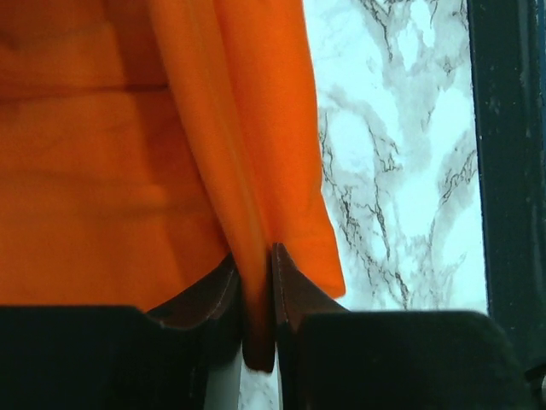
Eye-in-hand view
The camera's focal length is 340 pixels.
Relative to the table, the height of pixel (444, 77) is 0mm.
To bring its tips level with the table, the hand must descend 17mm.
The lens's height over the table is 158mm.
